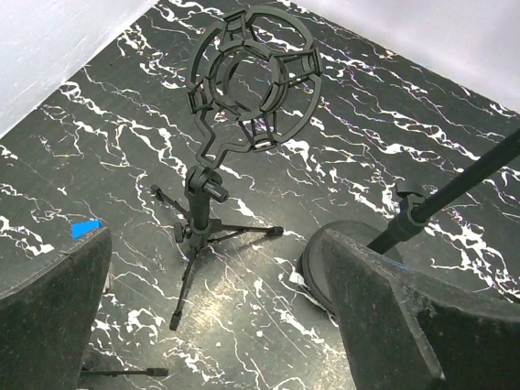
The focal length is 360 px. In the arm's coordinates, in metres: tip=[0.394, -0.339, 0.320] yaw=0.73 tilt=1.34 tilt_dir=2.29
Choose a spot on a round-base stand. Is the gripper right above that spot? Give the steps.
Round-base stand: at (311, 265)
Where the gripper would land: (209, 324)
Error right in the image ~ 0.119 m
Error up in the image ~ 0.064 m
Image right, in the arm's axes = (cos(yaw), sin(yaw)) = (cos(0.73), sin(0.73)) = (0.745, 0.667)
Image up, in the arm's axes = (-sin(yaw), cos(yaw)) = (-0.667, 0.745)
Move = error right * image right + error up * image up = 0.119 * (0.745, 0.667) + 0.064 * (-0.667, 0.745) = (0.046, 0.127) m
New position = tip + move = (0.394, -0.339) + (0.046, 0.127) = (0.440, -0.212) m
Distance to move = sqrt(0.046**2 + 0.127**2) = 0.135 m
Lined up (within 0.02 m)? 0.135 >= 0.02, so no
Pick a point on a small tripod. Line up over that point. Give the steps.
Small tripod: at (203, 181)
Where the gripper would land: (209, 324)
Error right in the image ~ -0.009 m
Error up in the image ~ 0.079 m
Image right, in the arm's axes = (cos(yaw), sin(yaw)) = (cos(0.73), sin(0.73)) = (0.745, 0.667)
Image up, in the arm's axes = (-sin(yaw), cos(yaw)) = (-0.667, 0.745)
Move = error right * image right + error up * image up = -0.009 * (0.745, 0.667) + 0.079 * (-0.667, 0.745) = (-0.059, 0.053) m
New position = tip + move = (0.394, -0.339) + (-0.059, 0.053) = (0.335, -0.286) m
Distance to move = sqrt((-0.059)**2 + 0.053**2) = 0.079 m
Lined up already (within 0.02 m)? 0.079 >= 0.02, so no
